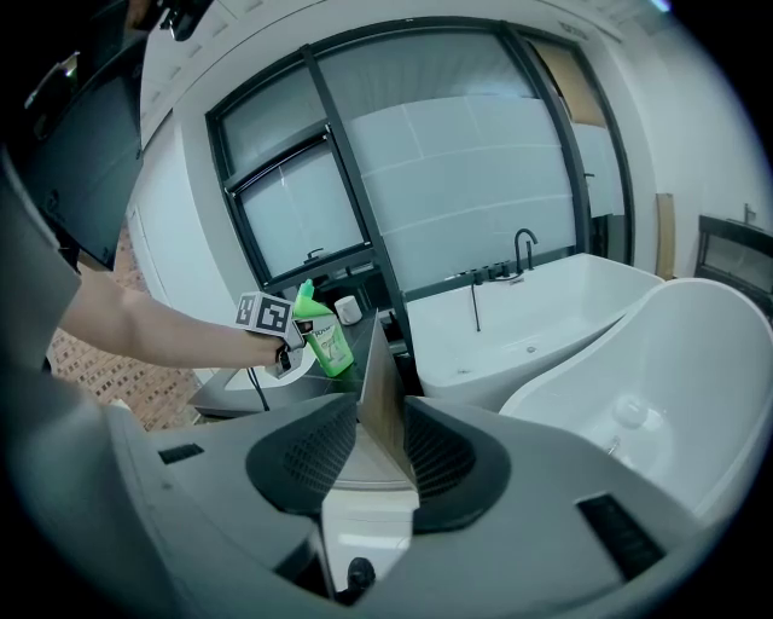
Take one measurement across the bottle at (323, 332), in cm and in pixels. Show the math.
True size ≈ 22.4 cm
Opposite edges: (299, 289), (345, 371)
Size in pixels = √((345 − 299)² + (371 − 289)²) = 94 px
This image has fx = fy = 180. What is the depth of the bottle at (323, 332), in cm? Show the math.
Depth = focal length × true size ÷ size in pixels = 180 × 22.4 ÷ 94 = 42.9 cm
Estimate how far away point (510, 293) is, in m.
1.04
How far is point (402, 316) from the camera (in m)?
1.27
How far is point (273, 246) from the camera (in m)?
1.18
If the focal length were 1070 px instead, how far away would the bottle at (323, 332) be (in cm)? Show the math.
Depth = focal length × true size ÷ size in pixels = 1070 × 22.4 ÷ 94 = 255.0 cm
